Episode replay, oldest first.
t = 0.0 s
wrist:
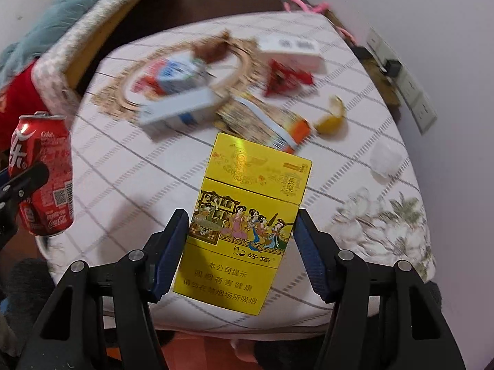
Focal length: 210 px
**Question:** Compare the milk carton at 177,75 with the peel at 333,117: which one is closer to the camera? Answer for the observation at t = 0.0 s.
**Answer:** the peel

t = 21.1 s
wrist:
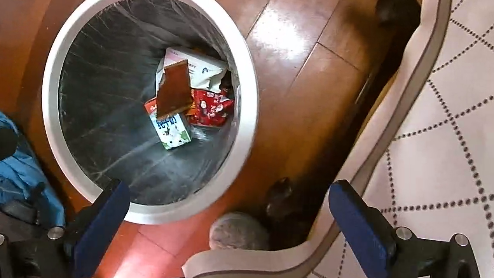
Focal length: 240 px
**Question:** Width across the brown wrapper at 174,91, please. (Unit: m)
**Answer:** 0.048 m

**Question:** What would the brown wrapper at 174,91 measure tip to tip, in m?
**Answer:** 0.076 m

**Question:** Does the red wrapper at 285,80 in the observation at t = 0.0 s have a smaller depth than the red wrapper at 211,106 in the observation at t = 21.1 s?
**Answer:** yes

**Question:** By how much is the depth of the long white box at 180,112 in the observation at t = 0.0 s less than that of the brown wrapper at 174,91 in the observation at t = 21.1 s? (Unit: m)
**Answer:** 0.092 m

